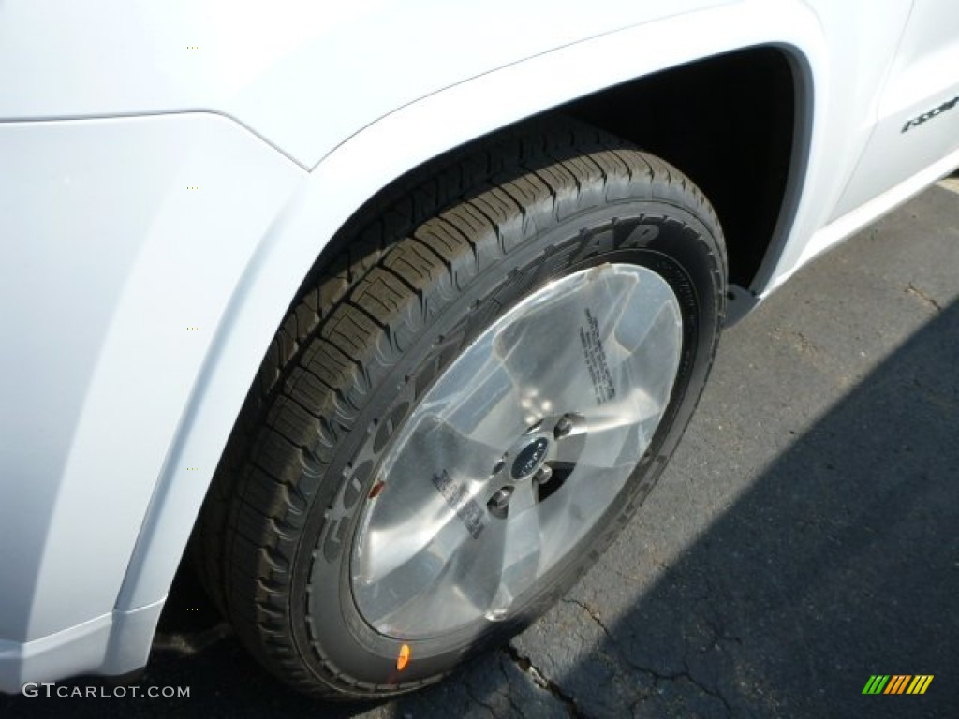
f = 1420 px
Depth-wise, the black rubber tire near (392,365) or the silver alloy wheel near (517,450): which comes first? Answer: the black rubber tire
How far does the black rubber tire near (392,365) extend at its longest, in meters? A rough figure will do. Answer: roughly 0.68 meters
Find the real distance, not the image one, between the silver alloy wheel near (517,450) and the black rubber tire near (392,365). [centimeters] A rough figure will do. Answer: roughly 36 centimeters
